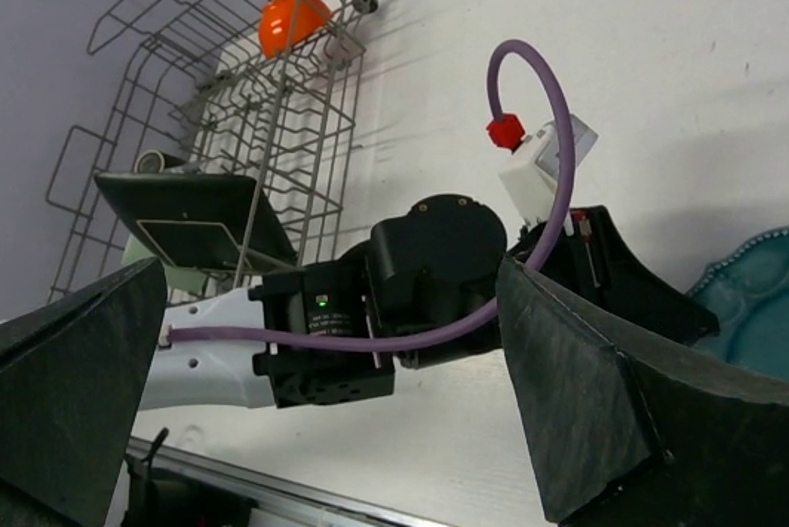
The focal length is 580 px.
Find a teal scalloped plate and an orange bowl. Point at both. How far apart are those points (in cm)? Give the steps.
Teal scalloped plate: at (757, 288), depth ≈ 38.8 cm
Orange bowl: at (309, 12), depth ≈ 75.6 cm
Gap across the image ≈ 44.7 cm
Depth gap = 75.6 − 38.8 = 36.8 cm
Straight-line distance = √(gap across the image² + depth gap²) = √(44.7² + 36.8²) = 57.9 cm
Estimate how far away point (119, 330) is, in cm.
12.2
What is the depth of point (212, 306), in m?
0.351
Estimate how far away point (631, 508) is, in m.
0.078
